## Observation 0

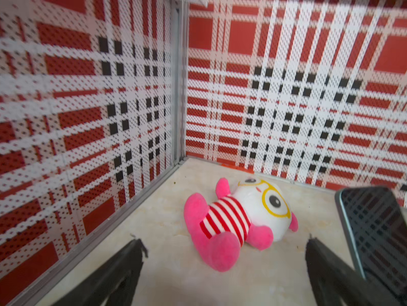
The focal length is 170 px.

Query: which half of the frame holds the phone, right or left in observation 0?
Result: Right.
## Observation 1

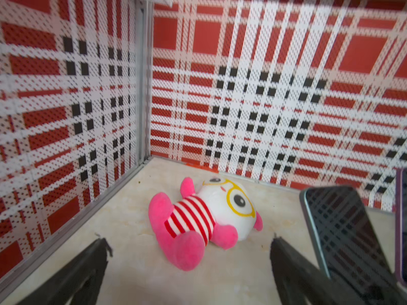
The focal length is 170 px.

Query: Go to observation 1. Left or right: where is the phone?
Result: Right.
